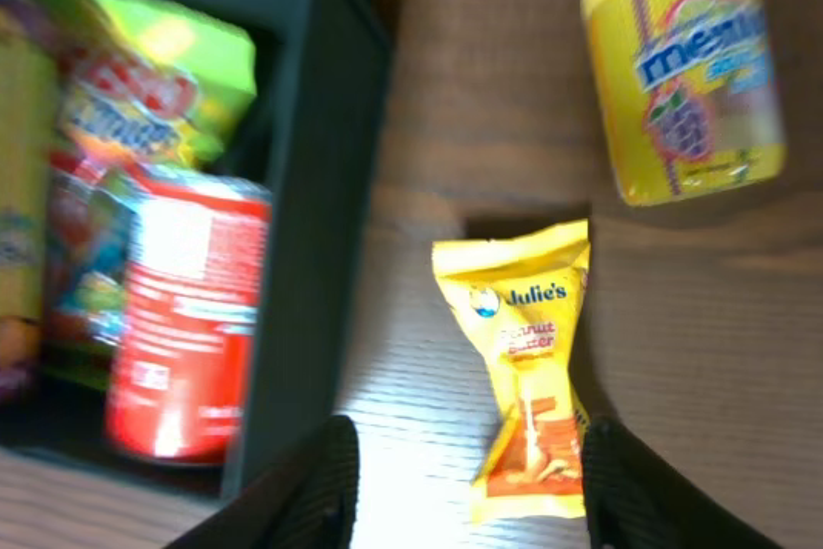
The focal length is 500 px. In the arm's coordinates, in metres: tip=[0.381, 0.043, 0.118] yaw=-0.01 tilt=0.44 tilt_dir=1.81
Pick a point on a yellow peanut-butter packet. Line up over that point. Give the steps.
Yellow peanut-butter packet: pixel (526, 365)
Where the gripper would land: (496, 355)
Gap right in the image ≈ 0.013 m
Gap up in the image ≈ -0.003 m
Image right, in the arm's axes = (cos(yaw), sin(yaw)) = (cos(-0.01), sin(-0.01)) = (1.000, -0.010)
Image up, in the arm's axes = (-sin(yaw), cos(yaw)) = (0.010, 1.000)
Move = gap right × image right + gap up × image up = 0.013 × (1.000, -0.010) + (-0.003) × (0.010, 1.000) = (0.013, -0.003) m
New position = tip + move = (0.381, 0.043) + (0.013, -0.003) = (0.394, 0.040) m
Distance to move = √(0.013² + (-0.003)²) = 0.013 m
Lined up before the move (within 0.02 m)? 0.013 < 0.02, so yes
